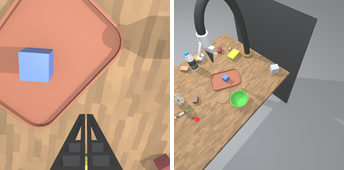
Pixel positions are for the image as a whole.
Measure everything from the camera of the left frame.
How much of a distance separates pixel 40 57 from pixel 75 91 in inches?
3.33

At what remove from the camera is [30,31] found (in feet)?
0.798

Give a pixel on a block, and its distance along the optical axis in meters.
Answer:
(35, 64), 0.221 meters

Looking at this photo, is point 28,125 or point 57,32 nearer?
point 57,32

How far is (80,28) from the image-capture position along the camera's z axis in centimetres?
24.3

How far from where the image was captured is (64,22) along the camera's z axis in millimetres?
240

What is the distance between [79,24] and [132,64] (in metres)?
0.100

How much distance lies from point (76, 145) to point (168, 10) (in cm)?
24.0

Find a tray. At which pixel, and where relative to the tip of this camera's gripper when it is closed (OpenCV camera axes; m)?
(74, 57), offset (-0.016, -0.061, 0.154)

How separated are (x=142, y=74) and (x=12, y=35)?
203 millimetres

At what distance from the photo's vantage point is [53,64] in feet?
0.849

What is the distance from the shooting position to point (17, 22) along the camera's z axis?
238 millimetres

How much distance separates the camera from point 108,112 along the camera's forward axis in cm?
29.5

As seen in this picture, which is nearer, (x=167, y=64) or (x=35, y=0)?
(x=35, y=0)

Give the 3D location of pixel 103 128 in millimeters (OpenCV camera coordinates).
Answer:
(33, 78, 306)

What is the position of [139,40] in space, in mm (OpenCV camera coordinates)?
(79, -66, 253)

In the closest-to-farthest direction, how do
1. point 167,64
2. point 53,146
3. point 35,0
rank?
point 35,0
point 167,64
point 53,146

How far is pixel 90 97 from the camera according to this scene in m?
0.284

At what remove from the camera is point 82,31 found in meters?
0.244
